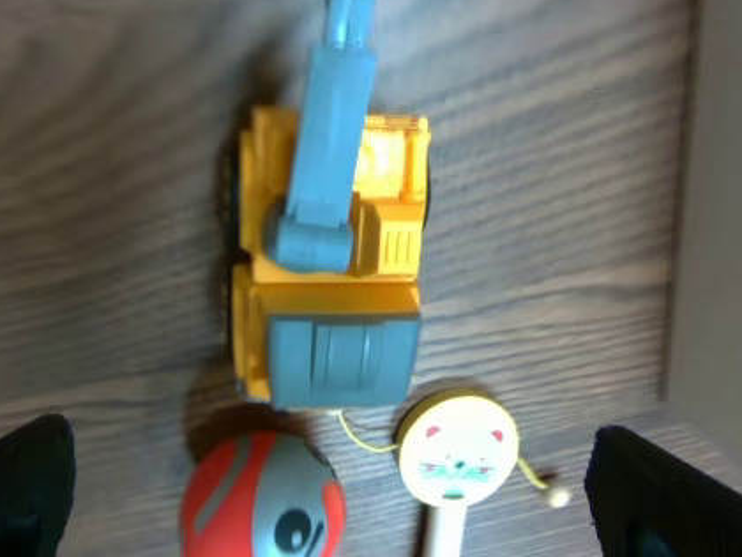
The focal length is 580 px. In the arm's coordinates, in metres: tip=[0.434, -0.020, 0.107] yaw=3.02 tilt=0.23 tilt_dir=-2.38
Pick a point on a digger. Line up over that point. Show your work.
Digger: at (331, 299)
Going straight down, the gripper lands at: (301, 320)
Error right in the picture ~ 0.009 m
Error up in the picture ~ 0.002 m
Picture right, in the arm's axes = (cos(yaw), sin(yaw)) = (cos(3.02), sin(3.02)) = (-0.993, 0.121)
Picture up, in the arm's axes = (-sin(yaw), cos(yaw)) = (-0.121, -0.993)
Move = error right * picture right + error up * picture up = 0.009 * (-0.993, 0.121) + 0.002 * (-0.121, -0.993) = (-0.009, -0.001) m
Goal = tip + move = (0.434, -0.020) + (-0.009, -0.001) = (0.425, -0.021) m
Length of the move = sqrt((-0.009)**2 + (-0.001)**2) = 0.009 m
Lined up already (within 0.02 m)? 0.009 < 0.02, so yes
